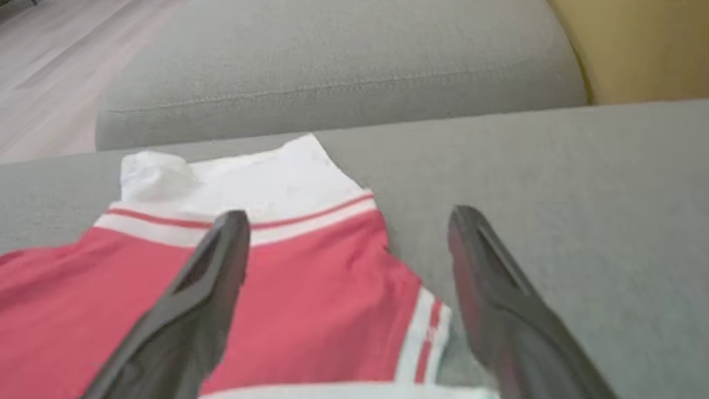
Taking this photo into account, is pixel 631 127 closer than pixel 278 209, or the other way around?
pixel 278 209

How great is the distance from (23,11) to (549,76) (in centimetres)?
308.4

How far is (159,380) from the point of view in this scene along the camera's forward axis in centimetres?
6.9

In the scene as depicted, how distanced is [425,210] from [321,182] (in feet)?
0.19

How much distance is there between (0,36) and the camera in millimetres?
2284

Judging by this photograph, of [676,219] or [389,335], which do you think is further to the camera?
[676,219]

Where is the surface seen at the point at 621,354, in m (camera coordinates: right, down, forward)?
(0.094, 0.054, 0.176)

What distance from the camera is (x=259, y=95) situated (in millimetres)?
514

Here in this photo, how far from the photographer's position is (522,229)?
232 mm

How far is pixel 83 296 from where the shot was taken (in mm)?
235

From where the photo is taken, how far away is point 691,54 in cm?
39.5

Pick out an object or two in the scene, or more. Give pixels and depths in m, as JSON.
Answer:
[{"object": "grey upholstered sofa", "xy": [351, 4], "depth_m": 0.575}, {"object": "wooden floor", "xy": [29, 76], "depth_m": 1.744}]

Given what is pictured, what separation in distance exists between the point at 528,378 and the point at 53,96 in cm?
180.2

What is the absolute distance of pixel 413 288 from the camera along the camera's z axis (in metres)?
0.20

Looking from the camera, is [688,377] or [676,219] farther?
[676,219]

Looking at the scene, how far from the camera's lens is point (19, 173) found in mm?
391

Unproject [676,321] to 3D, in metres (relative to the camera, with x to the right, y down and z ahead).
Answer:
(0.117, 0.045, 0.183)

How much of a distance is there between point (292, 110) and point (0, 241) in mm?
285
